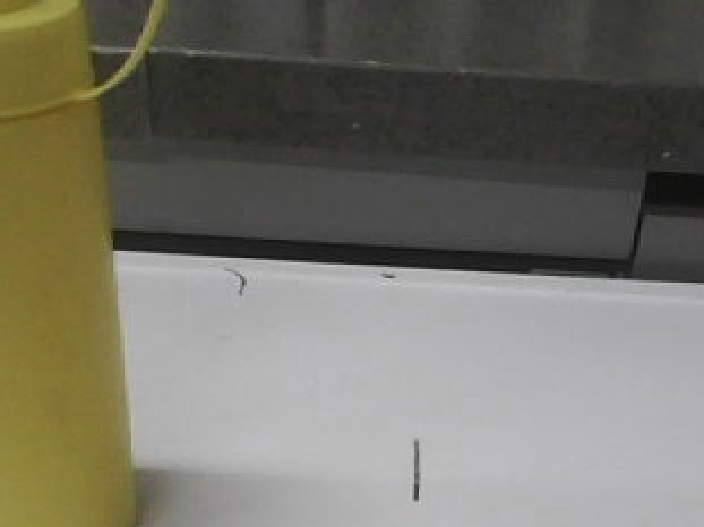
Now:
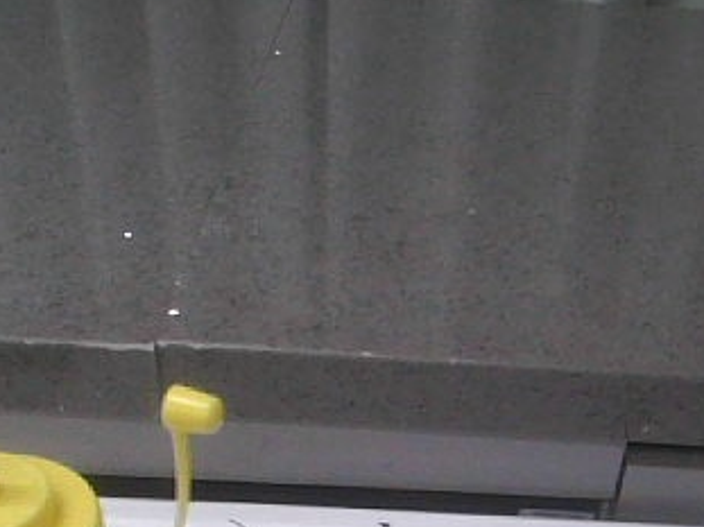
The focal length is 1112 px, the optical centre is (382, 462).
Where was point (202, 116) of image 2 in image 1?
out of view
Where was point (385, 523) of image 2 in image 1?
[389, 275]
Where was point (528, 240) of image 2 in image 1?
[539, 3]
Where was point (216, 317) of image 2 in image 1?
[210, 36]
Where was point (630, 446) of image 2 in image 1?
[649, 183]
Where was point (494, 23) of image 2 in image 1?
out of view
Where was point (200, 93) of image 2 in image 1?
out of view
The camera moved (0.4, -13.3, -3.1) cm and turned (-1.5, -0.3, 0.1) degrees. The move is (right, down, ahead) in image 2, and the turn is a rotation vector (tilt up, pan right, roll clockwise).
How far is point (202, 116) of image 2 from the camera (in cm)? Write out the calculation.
In image 1: out of view, so can't triangulate
Depth by eye ≈ 72.8 cm
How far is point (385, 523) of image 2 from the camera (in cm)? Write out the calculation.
In image 1: (389, 275)
Lens distortion: small
Corrected for the turn = (389, 275) rotated by (1.5, 0.3, -0.1) degrees = (395, 245)
Shift in y = 245 - 523 = -278 px
Pixels from centre = 245 - 462 = -217 px
Depth = (focal length * move down - pixels from centre * move ahead) / shift = (1112 * (-13.3) - (-217) * (-3.1)) / (-278) = (-14789.6 - 672.7) / (-278) = -15462.3 / (-278) = 55.6 cm
